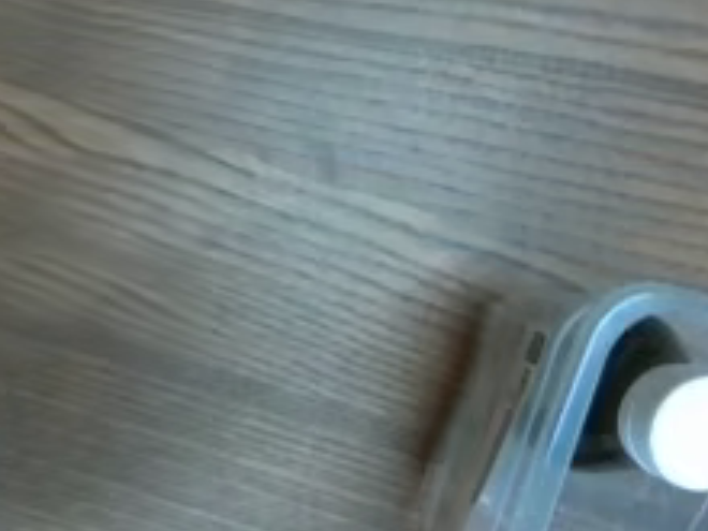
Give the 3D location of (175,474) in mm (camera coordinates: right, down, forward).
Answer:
(-63, 73, 359)

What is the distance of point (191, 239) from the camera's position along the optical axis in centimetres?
35.4

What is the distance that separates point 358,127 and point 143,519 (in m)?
0.155

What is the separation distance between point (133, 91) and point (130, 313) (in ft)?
0.245

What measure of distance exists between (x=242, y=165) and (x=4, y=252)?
0.085 metres

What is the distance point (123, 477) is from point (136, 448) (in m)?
0.011

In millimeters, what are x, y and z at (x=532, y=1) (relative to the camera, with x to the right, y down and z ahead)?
(59, -89, 372)

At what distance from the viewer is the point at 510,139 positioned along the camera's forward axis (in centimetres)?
37.5

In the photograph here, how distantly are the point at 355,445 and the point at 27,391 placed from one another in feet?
0.382

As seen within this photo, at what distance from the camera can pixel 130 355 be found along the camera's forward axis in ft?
1.155

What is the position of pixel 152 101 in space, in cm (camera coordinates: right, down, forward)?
(-6.8, -5.5, 34.7)

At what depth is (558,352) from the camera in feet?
0.990

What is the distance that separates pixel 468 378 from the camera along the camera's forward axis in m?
0.379

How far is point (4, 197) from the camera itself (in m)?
0.339

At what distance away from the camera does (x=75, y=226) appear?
13.58 inches

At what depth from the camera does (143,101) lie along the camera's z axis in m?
0.347

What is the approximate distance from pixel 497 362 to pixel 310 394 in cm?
6.8

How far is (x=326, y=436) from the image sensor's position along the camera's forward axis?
369 millimetres

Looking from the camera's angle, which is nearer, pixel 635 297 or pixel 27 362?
pixel 635 297
